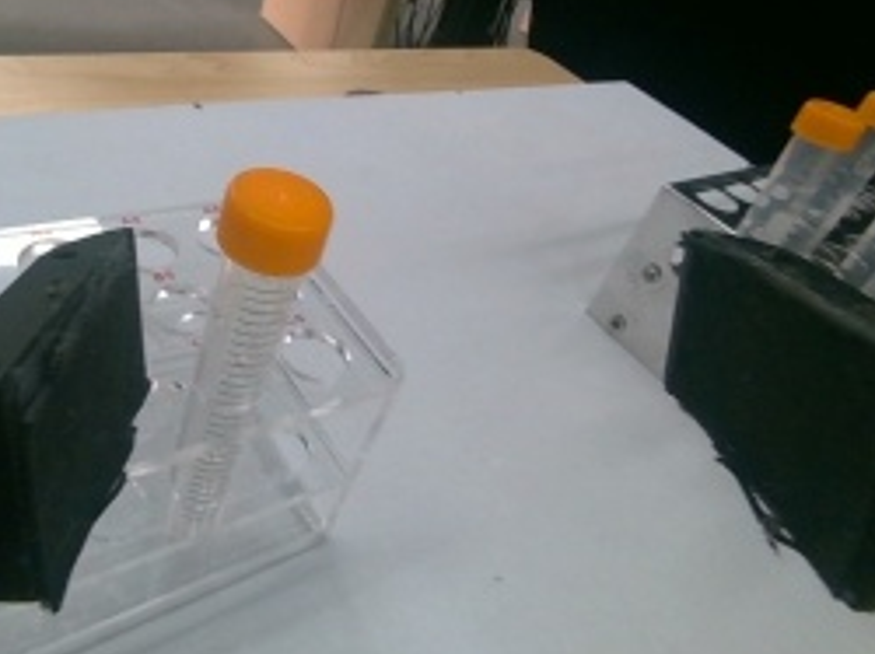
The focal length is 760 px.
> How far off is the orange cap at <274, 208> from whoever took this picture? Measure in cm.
13.9 cm
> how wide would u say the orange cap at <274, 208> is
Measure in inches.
0.8 in
